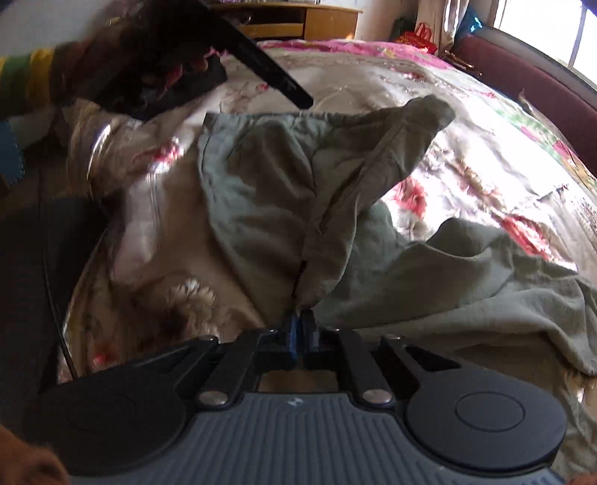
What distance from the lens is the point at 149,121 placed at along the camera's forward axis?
371 millimetres

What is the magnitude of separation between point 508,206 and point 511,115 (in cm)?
67.9

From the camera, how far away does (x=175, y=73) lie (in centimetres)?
18.5

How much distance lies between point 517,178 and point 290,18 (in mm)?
1338

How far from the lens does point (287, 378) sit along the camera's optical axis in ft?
0.457

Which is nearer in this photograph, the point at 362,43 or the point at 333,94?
the point at 333,94

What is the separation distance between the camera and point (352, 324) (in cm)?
15.0

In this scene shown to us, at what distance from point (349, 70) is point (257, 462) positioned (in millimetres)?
628

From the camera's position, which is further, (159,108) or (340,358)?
(159,108)

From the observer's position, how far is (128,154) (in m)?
0.278

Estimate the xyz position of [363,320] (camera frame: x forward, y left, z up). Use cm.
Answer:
(14.9, -3.8, -3.8)

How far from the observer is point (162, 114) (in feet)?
1.260

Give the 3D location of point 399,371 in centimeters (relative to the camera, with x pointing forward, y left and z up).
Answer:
(6.9, -2.9, -3.3)

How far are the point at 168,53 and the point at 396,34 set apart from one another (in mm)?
2534

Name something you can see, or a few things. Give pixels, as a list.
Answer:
- waistband [284, 116]
- grey-green pants [269, 208]

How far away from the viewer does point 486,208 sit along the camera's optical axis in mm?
293

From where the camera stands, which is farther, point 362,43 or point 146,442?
point 362,43

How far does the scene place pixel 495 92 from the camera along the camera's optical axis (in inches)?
30.88
